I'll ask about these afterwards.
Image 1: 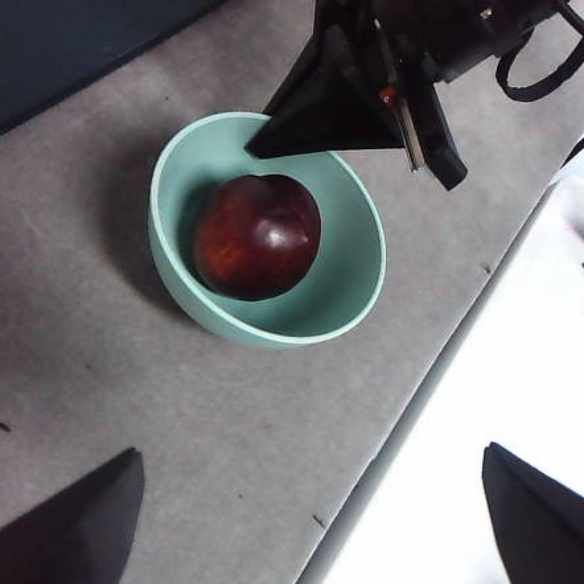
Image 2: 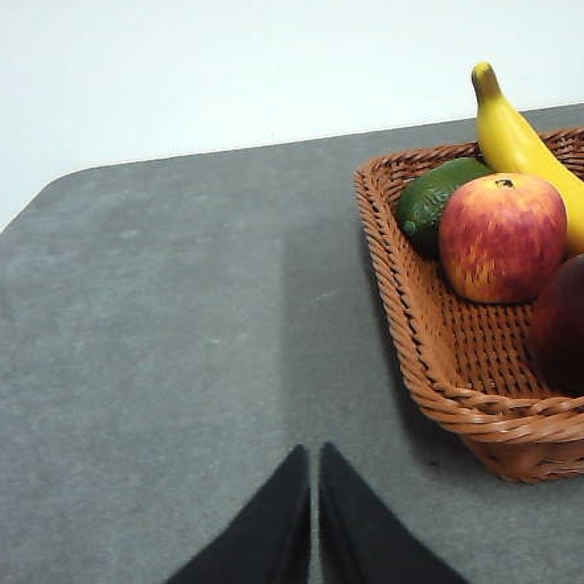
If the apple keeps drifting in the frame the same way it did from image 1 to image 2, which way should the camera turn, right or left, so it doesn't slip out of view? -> right
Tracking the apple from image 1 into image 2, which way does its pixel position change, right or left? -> right
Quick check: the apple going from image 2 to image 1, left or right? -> left
